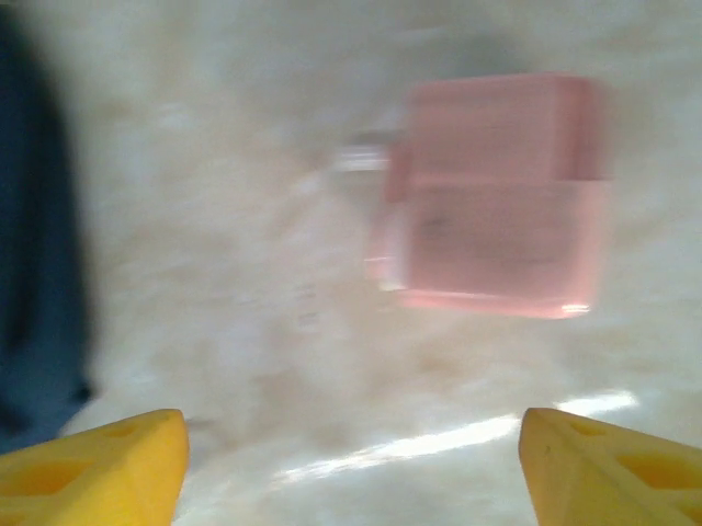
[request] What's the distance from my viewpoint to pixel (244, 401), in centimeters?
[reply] 23.5 cm.
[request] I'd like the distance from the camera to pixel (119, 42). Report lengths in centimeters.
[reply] 22.5 cm.
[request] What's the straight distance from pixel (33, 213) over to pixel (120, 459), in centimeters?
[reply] 20.3 cm.
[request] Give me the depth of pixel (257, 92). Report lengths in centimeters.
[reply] 21.0 cm.
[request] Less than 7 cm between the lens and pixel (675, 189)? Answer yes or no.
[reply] No.
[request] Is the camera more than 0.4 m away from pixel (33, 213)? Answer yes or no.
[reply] No.
